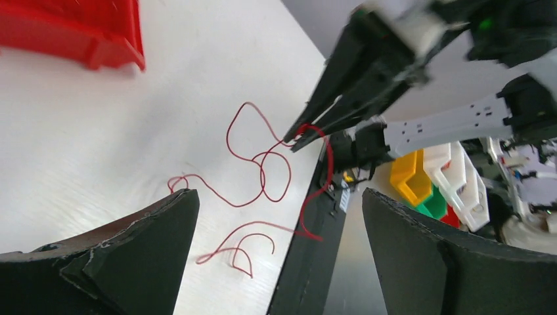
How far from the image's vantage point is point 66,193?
0.302 m

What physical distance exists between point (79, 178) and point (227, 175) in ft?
0.643

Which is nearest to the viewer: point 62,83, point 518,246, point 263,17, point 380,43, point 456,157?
point 380,43

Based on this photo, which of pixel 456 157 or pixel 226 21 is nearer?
pixel 226 21

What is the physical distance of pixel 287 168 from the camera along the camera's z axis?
21.62 inches

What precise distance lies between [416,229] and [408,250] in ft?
0.034

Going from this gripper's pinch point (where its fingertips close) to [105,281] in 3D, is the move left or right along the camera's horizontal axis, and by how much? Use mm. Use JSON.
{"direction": "left", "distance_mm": 44}

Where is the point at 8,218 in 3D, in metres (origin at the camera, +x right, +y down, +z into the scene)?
(-0.260, 0.055, 0.267)

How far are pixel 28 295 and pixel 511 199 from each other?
136.60 inches

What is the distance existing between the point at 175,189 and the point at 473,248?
0.372 meters

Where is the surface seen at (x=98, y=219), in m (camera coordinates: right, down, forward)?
(-0.207, 0.066, 0.317)

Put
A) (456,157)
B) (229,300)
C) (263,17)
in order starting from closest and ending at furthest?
(229,300) < (263,17) < (456,157)

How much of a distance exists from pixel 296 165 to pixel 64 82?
15.17 inches

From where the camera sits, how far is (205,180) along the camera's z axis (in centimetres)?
42.2

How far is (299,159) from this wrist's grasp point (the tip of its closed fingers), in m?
0.433

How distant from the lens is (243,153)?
483 mm

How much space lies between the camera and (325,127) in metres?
0.261

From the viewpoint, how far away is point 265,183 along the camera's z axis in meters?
0.503

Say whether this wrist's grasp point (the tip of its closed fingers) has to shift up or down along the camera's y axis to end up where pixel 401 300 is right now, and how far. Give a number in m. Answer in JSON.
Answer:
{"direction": "down", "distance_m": 0.032}

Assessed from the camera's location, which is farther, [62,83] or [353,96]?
[62,83]

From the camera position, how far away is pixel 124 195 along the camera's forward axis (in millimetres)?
341

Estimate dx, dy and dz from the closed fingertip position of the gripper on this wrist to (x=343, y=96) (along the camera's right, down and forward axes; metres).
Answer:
(0.053, -0.073, 0.092)

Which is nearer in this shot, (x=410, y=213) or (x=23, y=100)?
(x=410, y=213)

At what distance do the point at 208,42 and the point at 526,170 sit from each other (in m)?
3.458

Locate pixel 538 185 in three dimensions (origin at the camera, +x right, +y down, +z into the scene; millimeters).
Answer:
(2702, 262, 2966)

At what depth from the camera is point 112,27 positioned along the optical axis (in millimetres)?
367

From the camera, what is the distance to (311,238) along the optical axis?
0.552 meters
